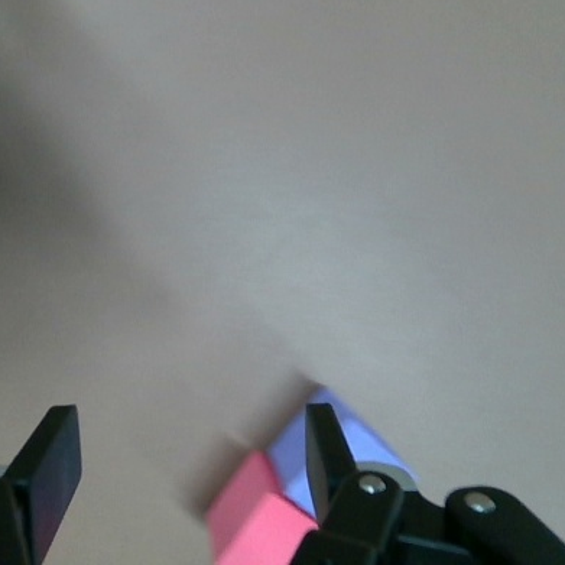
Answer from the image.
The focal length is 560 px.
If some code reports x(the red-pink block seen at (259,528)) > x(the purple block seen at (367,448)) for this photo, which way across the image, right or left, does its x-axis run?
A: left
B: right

A

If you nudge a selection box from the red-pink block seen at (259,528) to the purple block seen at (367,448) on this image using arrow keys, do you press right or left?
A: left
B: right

B

